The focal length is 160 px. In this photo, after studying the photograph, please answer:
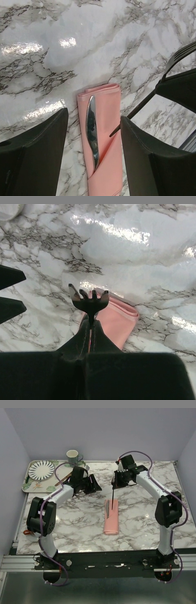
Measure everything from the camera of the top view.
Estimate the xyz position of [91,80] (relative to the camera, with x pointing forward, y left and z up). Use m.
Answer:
(0.273, 0.011, 0.030)

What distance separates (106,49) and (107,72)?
0.040 m

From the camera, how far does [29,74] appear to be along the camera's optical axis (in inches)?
8.17

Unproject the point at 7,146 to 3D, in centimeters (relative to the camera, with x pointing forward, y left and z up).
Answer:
(8.0, 4.6, -2.4)

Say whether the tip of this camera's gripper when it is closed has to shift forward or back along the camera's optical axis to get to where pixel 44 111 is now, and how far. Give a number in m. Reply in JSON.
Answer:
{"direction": "forward", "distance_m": 0.080}

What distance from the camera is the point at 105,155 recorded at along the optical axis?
11.95 inches

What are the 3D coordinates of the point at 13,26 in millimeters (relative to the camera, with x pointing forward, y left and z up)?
(187, 98, 83)

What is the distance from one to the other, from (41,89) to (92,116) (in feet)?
0.304

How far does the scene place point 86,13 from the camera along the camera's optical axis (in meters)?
0.245

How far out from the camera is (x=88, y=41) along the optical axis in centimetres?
25.6

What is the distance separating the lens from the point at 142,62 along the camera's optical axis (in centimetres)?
35.7

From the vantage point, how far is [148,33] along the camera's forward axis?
35.4 centimetres

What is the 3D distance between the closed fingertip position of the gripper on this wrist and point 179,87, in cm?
10.2

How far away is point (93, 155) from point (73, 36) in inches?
8.02

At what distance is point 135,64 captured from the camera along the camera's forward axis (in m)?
0.342

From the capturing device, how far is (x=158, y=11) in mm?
364

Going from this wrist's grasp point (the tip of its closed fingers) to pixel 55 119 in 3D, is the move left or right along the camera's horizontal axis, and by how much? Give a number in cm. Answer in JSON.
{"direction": "left", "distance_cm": 3.0}

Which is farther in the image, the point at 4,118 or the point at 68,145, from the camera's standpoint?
the point at 68,145

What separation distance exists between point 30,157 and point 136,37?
0.317 meters

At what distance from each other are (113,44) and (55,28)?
0.364 ft

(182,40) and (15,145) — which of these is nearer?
(15,145)

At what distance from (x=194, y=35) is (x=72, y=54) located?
47.1 cm

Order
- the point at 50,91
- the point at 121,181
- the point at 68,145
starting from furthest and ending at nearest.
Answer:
the point at 121,181 → the point at 68,145 → the point at 50,91

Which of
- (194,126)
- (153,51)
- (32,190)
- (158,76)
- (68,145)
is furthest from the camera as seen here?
(194,126)

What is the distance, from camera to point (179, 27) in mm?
440

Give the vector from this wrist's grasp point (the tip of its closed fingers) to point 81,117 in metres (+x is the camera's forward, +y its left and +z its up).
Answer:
(0.112, 0.022, -0.011)

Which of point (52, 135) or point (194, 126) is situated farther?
point (194, 126)
